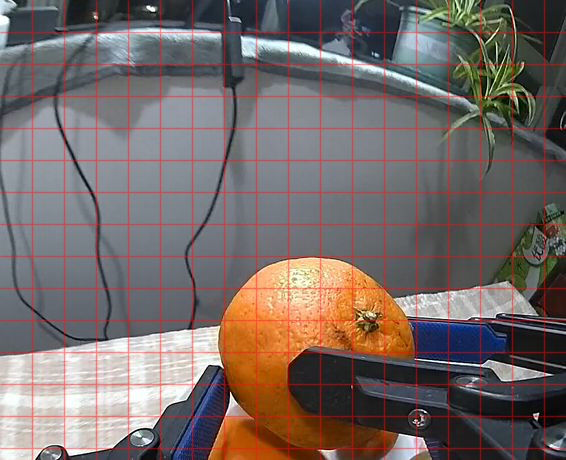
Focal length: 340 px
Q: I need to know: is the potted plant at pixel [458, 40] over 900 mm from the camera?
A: No
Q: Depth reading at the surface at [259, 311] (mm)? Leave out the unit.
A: 104
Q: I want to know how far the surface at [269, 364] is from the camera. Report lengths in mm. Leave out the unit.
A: 96
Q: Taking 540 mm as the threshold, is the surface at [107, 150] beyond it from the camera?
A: No
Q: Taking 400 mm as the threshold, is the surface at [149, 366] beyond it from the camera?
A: No
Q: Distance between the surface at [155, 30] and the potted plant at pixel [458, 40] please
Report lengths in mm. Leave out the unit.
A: 392
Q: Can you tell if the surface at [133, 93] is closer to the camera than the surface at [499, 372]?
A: No
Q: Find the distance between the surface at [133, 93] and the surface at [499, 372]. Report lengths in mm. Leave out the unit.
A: 435
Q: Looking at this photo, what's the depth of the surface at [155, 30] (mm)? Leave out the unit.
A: 260
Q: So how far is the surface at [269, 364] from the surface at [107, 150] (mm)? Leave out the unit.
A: 301
